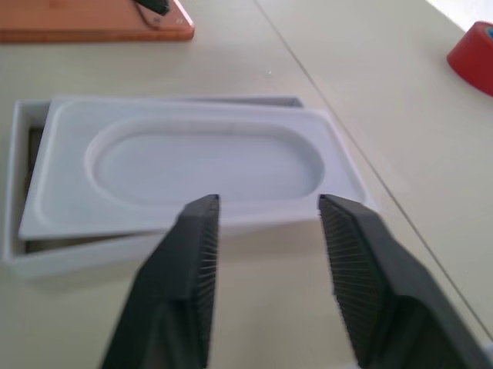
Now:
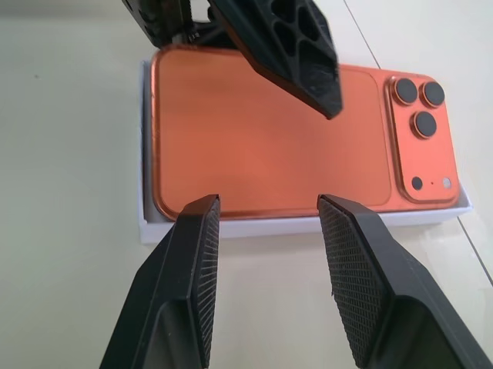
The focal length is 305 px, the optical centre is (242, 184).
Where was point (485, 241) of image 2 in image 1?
[384, 168]
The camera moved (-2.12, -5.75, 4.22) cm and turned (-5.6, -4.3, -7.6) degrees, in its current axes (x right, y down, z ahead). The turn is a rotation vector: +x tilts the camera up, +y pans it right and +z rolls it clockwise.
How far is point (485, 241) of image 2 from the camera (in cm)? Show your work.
Same point in image 1: (384, 168)
Lens distortion: small
Without the rotation = (384, 168) rotated by (5.6, 4.3, 7.6) degrees = (417, 158)
Disparity in y = 158 - 241 = -83 px
Pixels from centre = 158 - 184 = -26 px
Depth = (focal length * move down - pixels from centre * move ahead) / disparity = (305 * (-5.75) - (-26) * 4.22) / (-83) = (-1753.75 - (-109.72)) / (-83) = -1644.03 / (-83) = 19.8 cm
